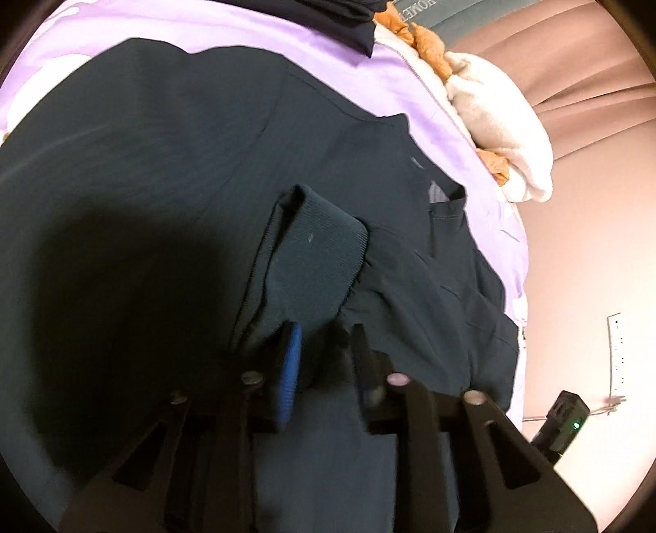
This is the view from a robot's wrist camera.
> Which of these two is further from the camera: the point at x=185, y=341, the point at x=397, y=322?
point at x=397, y=322
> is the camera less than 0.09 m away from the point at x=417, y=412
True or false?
True.
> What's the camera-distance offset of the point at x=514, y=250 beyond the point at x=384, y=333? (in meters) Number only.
0.37
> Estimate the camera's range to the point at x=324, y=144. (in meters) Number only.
0.16
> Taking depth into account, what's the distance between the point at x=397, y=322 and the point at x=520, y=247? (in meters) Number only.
0.62
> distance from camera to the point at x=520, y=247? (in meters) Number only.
0.55
